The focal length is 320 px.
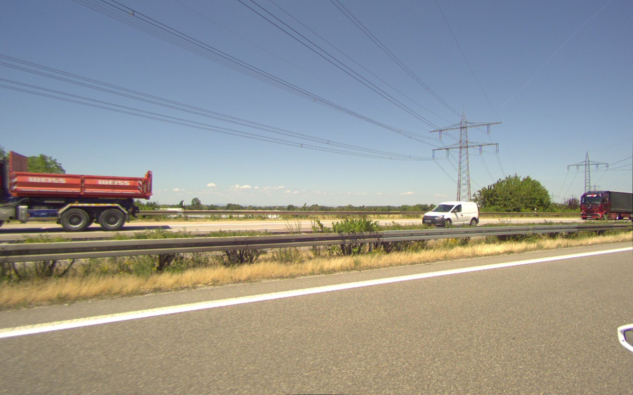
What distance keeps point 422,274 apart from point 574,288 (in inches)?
103

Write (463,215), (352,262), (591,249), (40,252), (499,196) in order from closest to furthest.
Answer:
(40,252) < (352,262) < (591,249) < (463,215) < (499,196)

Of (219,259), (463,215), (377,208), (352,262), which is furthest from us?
(377,208)

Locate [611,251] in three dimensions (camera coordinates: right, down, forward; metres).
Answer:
(9.65, 1.64, 10.73)

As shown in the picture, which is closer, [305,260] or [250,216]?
[305,260]

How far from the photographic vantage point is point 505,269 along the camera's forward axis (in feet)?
24.2

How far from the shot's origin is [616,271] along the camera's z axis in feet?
24.3

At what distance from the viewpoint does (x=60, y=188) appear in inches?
580

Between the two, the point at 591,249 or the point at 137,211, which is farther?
the point at 137,211

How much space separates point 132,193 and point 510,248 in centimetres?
1707

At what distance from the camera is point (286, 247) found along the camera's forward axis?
8.20m

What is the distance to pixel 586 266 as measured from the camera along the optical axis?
26.1 ft

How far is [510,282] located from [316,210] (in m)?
23.4

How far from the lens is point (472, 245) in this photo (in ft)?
35.1

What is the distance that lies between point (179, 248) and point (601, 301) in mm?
7415

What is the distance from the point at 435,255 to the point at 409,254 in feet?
2.80

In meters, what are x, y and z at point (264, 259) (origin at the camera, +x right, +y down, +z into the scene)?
(-1.22, 1.30, 7.32)

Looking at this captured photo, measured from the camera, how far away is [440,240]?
11101 millimetres

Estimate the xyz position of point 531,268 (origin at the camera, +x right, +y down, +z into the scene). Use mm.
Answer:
(4986, 1558, 7625)

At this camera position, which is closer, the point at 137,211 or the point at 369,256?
the point at 369,256

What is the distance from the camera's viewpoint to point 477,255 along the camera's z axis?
9.23 meters

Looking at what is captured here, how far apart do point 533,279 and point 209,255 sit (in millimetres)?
6764

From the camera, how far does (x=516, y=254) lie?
9.68 metres
